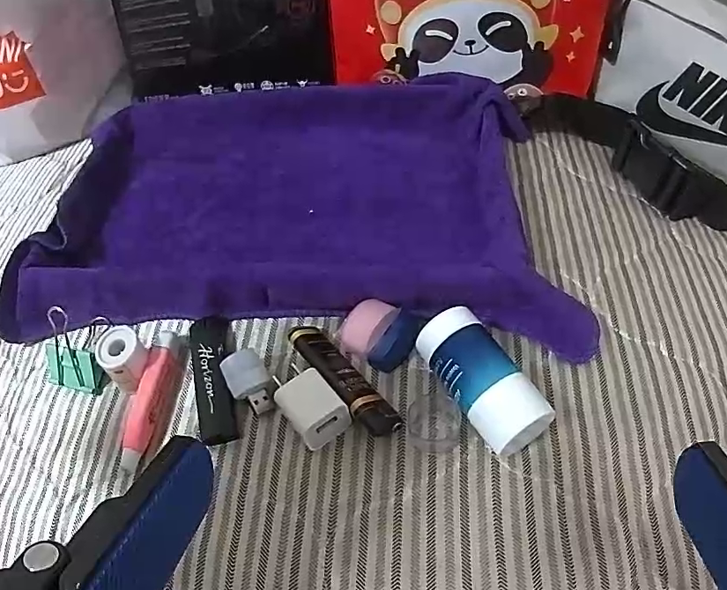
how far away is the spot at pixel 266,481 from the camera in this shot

26.2 cm

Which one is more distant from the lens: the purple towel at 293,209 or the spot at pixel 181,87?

the spot at pixel 181,87

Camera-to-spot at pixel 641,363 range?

28.1 cm

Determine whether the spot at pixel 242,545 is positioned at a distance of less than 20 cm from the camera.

nope

